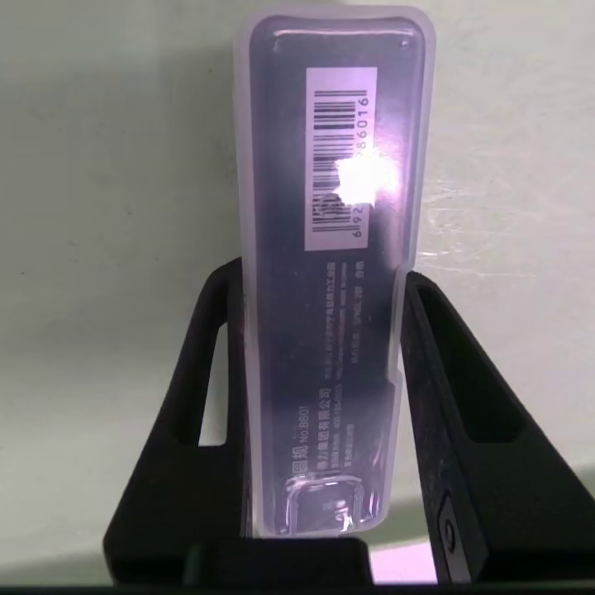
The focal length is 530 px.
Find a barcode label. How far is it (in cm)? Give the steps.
Position in the image: (339, 118)
Endpoints: (337, 249), (341, 68)
Size in pixels = √((341 - 337)² + (249 - 68)²) = 181 px
Actual size ≈ 4.2 cm
Depth = focal length × actual size / size in pixels = 530 × 4.2 / 181 = 12.3 cm
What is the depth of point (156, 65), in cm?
12.2
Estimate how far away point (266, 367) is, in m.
0.145
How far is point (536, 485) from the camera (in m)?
0.085
